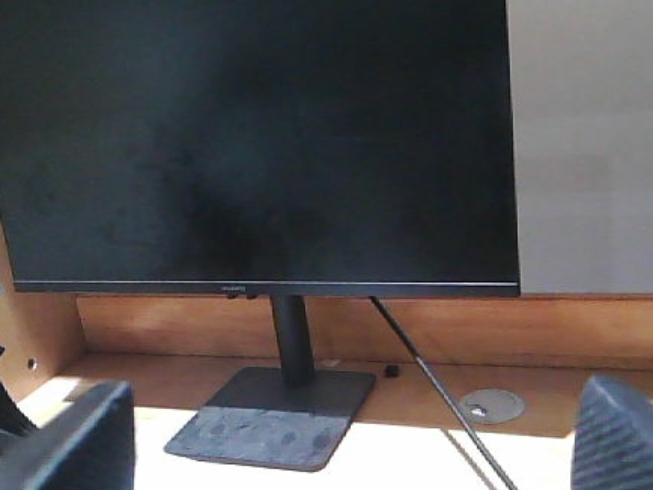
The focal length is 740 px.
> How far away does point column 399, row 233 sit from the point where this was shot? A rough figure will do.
0.65 meters.
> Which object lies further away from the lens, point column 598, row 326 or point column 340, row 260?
Point column 598, row 326.
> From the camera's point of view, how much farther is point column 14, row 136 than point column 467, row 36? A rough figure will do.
0.18 meters.
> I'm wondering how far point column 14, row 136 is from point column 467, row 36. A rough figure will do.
0.47 meters.
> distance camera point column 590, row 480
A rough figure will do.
0.11 meters.
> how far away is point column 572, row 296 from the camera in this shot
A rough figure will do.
0.80 meters.
